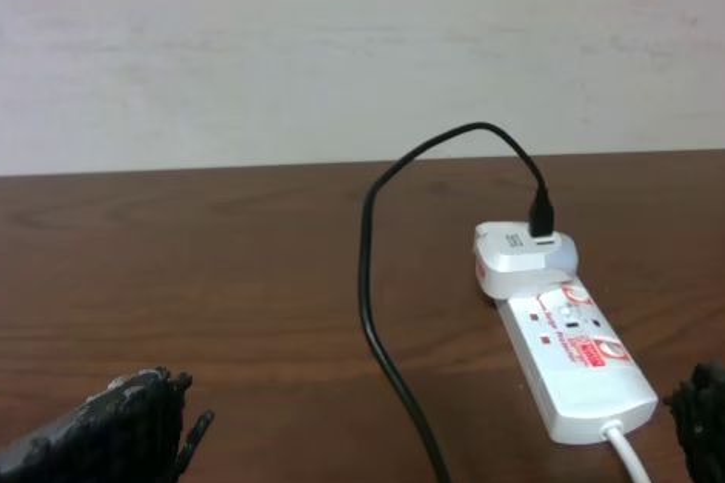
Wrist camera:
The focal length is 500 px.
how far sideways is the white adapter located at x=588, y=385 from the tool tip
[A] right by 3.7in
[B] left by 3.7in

A

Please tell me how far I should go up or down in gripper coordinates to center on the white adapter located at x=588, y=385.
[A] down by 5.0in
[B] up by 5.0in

A

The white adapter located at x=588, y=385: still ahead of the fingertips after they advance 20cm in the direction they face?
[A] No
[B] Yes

A

